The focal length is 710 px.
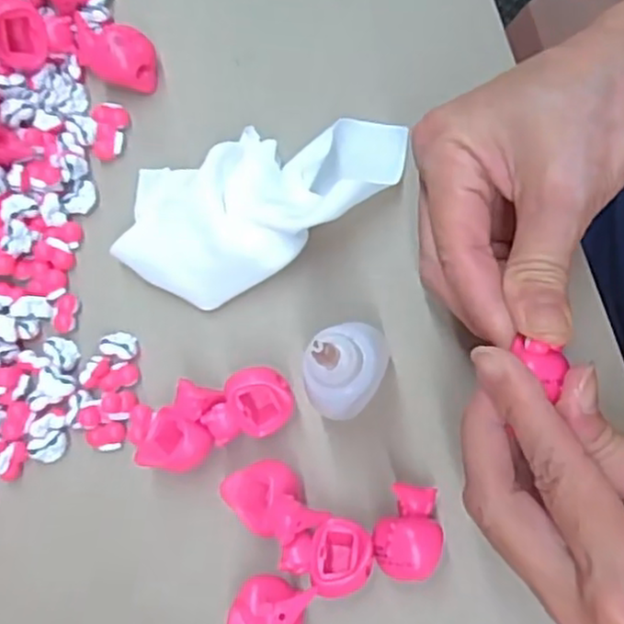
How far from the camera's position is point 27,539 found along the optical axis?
0.284 metres

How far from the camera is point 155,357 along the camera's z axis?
0.950 ft

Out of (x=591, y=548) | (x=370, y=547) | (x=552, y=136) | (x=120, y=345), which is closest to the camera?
(x=591, y=548)

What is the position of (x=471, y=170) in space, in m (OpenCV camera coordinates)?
(0.051, -0.045, 0.222)

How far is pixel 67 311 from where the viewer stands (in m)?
0.293

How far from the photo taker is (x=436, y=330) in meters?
0.272

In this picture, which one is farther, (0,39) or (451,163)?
(0,39)

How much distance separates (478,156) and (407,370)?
0.089 metres

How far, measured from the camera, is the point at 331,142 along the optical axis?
0.925ft

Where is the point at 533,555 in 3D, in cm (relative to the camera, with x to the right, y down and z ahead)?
(6.5, 7.2, 20.3)

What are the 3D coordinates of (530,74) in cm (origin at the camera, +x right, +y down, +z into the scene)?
(6.9, -7.5, 21.8)

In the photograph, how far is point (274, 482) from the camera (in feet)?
0.834

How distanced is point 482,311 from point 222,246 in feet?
0.337

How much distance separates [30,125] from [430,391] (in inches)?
7.79

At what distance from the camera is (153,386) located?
287 millimetres

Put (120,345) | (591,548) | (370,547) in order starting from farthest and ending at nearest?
1. (120,345)
2. (370,547)
3. (591,548)

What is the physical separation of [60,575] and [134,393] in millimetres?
72

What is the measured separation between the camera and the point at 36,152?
30.1cm

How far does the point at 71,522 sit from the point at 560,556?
0.598 feet

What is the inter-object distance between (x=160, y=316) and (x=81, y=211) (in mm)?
55

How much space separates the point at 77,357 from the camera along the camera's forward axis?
0.952 ft

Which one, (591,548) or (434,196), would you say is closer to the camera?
(591,548)

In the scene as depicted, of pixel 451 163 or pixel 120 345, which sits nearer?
pixel 451 163
